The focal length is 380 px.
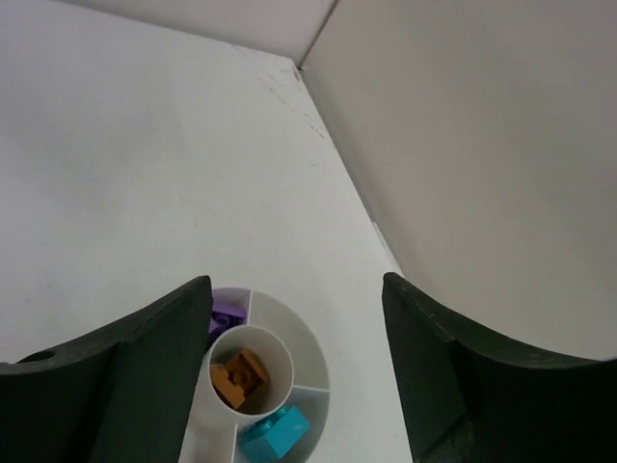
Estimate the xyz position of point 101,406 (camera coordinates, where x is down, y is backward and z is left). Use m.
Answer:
(0.032, -0.071, 0.039)

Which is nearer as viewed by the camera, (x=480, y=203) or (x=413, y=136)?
(x=480, y=203)

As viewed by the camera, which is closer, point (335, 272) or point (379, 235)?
point (335, 272)

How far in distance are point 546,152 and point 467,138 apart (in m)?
0.102

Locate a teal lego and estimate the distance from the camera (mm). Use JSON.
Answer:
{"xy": [274, 432], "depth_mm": 268}

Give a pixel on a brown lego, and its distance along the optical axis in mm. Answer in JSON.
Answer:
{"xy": [238, 376], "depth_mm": 302}

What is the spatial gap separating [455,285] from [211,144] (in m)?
0.386

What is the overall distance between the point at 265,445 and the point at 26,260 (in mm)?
267

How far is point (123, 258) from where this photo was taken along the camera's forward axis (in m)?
0.381

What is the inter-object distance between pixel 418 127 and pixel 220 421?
0.464 m

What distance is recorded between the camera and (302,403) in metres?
0.297

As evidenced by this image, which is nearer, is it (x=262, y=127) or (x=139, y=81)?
(x=139, y=81)

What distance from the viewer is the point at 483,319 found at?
48.3 cm

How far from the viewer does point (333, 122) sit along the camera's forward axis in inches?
27.98

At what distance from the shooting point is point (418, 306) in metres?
0.105

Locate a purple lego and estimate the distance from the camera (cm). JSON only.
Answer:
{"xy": [227, 316], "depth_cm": 31.0}

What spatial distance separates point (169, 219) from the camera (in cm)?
43.0

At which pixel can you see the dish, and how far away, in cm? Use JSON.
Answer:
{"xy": [289, 323], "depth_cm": 32.9}

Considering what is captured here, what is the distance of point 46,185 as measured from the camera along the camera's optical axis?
1.263 ft

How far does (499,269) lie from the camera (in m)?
0.461

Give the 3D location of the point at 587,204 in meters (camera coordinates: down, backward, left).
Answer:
(-0.030, -0.381, -0.280)
